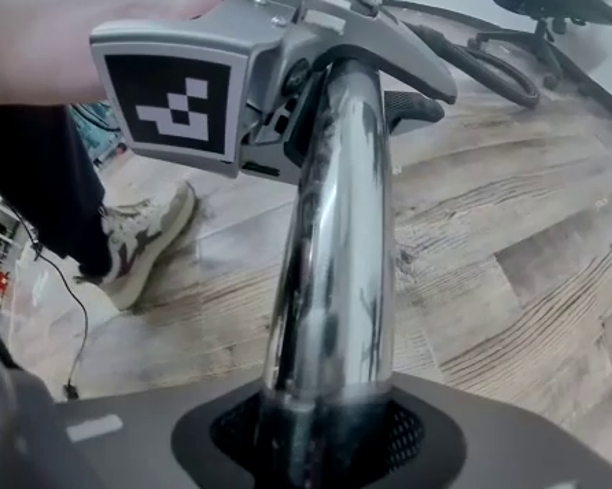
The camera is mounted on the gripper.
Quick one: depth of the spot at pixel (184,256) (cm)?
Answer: 36.5 centimetres
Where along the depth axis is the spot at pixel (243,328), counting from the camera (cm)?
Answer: 27.6 centimetres
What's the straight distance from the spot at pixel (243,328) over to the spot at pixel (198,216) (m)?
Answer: 0.253 metres
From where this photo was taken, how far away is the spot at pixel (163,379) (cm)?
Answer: 26.7 centimetres
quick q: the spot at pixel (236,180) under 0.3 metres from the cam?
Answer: no
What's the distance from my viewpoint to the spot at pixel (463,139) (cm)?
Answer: 33.8 centimetres
